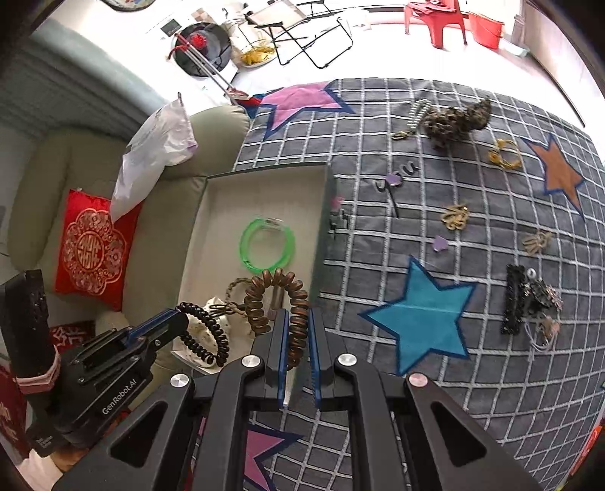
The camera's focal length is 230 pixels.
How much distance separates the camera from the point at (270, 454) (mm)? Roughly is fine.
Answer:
240 millimeters
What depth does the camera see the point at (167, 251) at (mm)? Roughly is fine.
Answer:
548 millimeters
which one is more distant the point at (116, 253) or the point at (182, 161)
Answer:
The point at (116, 253)
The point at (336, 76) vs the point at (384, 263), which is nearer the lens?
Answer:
The point at (384, 263)
